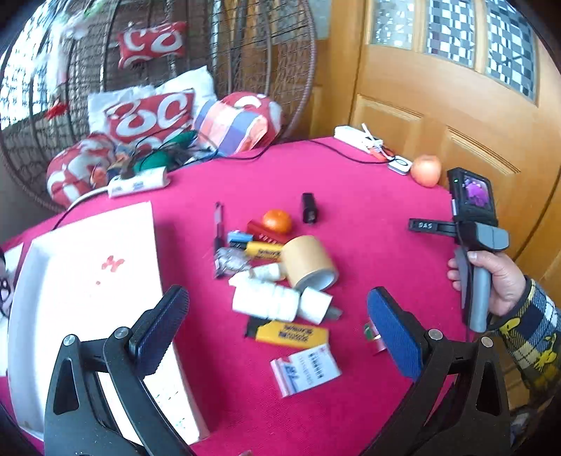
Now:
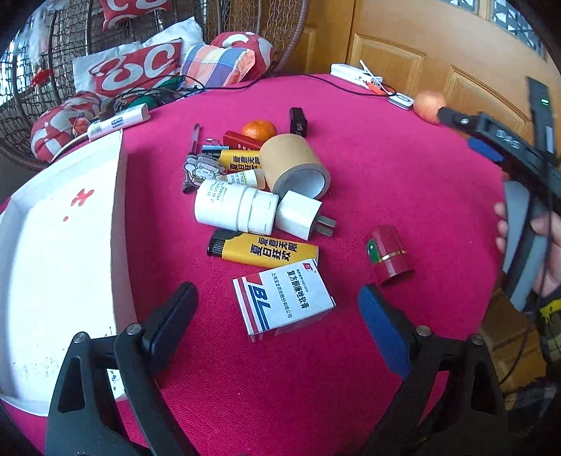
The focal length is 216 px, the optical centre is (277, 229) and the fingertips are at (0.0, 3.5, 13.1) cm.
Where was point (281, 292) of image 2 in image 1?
[305, 368]
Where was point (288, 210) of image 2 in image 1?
[306, 305]
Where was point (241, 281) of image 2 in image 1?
[277, 362]
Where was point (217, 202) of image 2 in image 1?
[252, 299]
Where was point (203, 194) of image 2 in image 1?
[241, 292]
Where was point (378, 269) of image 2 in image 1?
[372, 345]
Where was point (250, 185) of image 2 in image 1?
[276, 281]
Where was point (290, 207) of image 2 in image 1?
[308, 302]
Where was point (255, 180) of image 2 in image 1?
[279, 274]
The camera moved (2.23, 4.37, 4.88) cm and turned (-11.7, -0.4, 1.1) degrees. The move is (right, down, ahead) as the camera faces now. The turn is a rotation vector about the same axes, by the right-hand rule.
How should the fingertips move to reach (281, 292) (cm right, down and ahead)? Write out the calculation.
Same point in image 1: (305, 368)
Lens distortion: too large to triangulate
Depth by eye ≈ 11.8 cm
Right of the camera = (x - centre x) · depth / focal length = (281 - 277) · 11.8 / 216 = 0.2 cm
Down from the camera = (y - centre y) · depth / focal length = (292 - 229) · 11.8 / 216 = 3.4 cm
From the fingertips = (right, down, depth) - fingertips = (0.2, 3.4, 11.8) - (0.0, 3.5, 13.1) = (0.2, -0.1, -1.3) cm
Would closing now pinch that exact spot? yes
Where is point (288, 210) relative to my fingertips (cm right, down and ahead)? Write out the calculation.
Same point in image 1: (306, 305)
Lens distortion: too large to triangulate
Depth by eye ≈ 15.4 cm
Right of the camera = (x - centre x) · depth / focal length = (288 - 277) · 15.4 / 216 = 0.8 cm
Down from the camera = (y - centre y) · depth / focal length = (210 - 229) · 15.4 / 216 = -1.4 cm
From the fingertips = (right, down, depth) - fingertips = (0.8, -1.4, 15.4) - (0.0, 3.5, 13.1) = (0.8, -4.9, 2.3) cm
Would closing now pinch that exact spot? no
